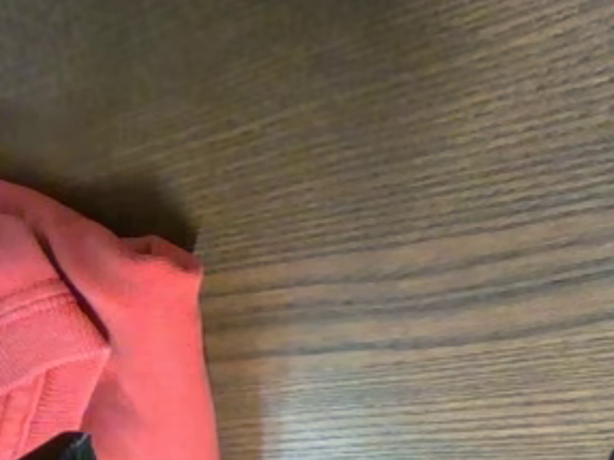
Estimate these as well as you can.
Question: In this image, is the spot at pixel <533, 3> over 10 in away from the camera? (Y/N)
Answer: N

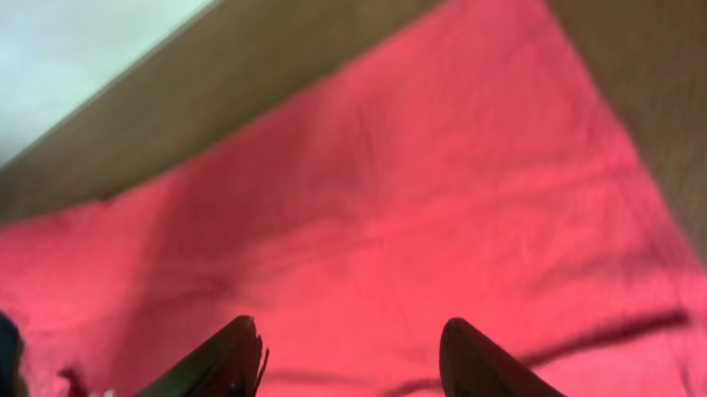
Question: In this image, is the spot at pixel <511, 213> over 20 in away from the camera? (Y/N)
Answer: N

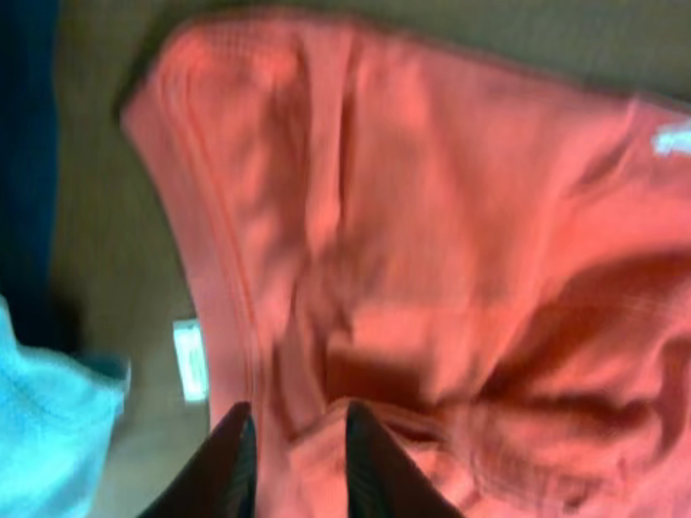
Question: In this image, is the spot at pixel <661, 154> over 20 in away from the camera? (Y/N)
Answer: N

